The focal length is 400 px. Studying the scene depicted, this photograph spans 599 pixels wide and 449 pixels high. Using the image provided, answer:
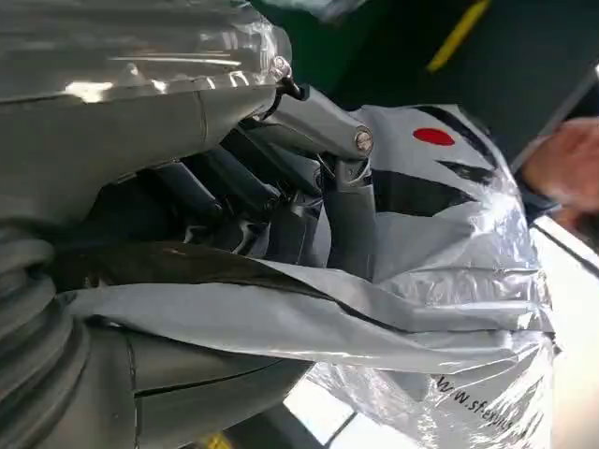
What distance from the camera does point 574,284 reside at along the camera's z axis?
185.3 cm

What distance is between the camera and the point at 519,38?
1.125 ft

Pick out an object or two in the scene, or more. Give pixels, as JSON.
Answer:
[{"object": "crinkled bag", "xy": [445, 282]}]

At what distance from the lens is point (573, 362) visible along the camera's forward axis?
1833 millimetres

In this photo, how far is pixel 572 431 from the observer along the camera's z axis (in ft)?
5.93

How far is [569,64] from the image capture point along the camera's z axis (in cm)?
32.9

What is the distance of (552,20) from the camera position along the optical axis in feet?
1.08

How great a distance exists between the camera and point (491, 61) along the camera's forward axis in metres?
0.36

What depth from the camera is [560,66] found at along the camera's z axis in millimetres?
332
